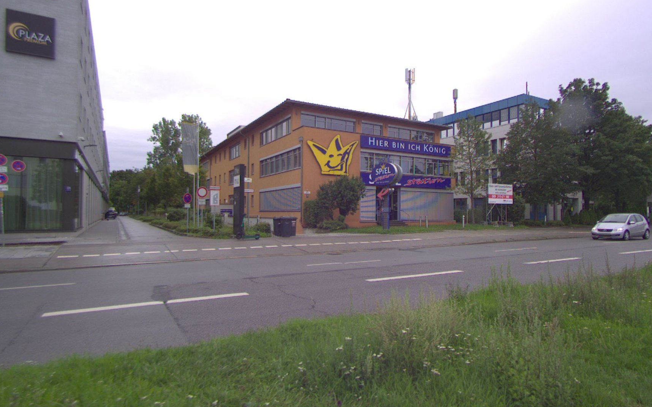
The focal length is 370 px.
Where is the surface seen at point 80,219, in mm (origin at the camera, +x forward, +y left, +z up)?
(24586, 16076, -988)

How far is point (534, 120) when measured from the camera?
35163mm

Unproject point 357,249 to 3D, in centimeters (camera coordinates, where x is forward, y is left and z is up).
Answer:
(1594, -135, -189)

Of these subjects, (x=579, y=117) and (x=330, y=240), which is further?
(x=579, y=117)

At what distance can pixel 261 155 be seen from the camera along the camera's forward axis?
1493 inches

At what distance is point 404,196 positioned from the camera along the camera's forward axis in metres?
35.2

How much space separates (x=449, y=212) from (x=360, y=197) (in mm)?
10875

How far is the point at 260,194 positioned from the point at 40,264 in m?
27.1

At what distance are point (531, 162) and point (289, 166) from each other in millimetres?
22660

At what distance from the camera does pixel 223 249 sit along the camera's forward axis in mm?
14765

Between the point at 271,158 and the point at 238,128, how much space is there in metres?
8.10

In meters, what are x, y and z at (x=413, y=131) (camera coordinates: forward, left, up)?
(38.76, -9.13, 7.12)

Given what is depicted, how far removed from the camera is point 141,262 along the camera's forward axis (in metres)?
11.9

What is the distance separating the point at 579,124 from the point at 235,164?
121 feet

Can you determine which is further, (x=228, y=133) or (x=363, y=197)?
(x=228, y=133)

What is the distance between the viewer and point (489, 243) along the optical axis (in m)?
18.2

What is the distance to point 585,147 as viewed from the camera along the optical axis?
34672 mm

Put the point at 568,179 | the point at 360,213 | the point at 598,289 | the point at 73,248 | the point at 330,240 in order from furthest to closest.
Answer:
the point at 568,179
the point at 360,213
the point at 330,240
the point at 73,248
the point at 598,289

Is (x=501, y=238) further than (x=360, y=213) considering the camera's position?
No

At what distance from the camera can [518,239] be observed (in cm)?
2054

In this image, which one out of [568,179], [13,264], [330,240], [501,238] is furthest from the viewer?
[568,179]

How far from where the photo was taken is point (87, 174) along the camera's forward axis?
100ft

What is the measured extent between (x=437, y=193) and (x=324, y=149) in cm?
1342
